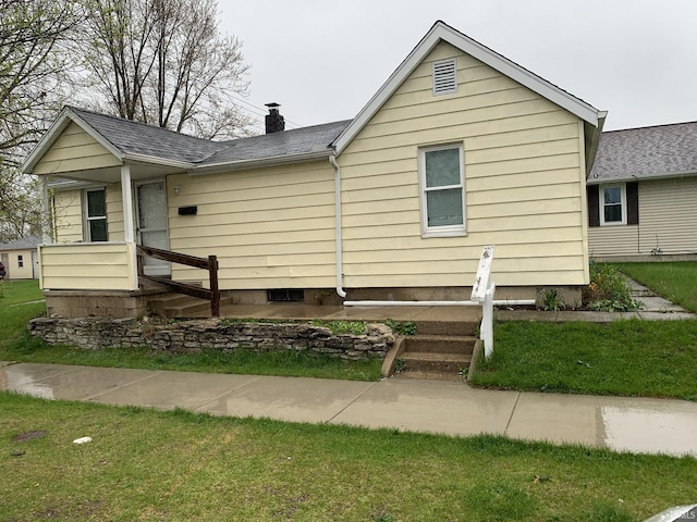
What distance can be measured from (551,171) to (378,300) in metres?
3.56

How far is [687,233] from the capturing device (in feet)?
54.8

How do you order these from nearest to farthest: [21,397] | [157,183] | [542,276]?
[21,397] < [542,276] < [157,183]

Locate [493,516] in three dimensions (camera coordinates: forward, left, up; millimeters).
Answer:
(2930, -852, -1497)

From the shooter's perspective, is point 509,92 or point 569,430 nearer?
point 569,430

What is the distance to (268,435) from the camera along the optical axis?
4.43 metres

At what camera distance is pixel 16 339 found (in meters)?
9.67

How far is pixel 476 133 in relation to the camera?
8.09 meters

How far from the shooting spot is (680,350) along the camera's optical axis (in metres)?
5.60

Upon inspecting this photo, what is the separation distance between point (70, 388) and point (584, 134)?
8.29 m

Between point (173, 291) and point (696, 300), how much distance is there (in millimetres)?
8812

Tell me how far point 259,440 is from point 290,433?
283 mm

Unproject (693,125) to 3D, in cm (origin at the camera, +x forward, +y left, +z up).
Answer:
(1950, -1345, 529)

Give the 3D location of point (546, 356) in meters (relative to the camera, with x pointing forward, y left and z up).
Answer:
(5.85, -2.31, -1.12)

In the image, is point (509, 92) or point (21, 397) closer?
point (21, 397)

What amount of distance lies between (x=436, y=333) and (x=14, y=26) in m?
9.28

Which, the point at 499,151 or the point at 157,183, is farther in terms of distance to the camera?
the point at 157,183

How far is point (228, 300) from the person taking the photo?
10320mm

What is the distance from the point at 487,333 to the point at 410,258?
9.54ft

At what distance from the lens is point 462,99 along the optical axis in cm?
816

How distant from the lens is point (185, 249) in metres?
10.5

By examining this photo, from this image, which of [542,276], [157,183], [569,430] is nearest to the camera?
[569,430]

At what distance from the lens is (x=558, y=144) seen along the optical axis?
7605mm
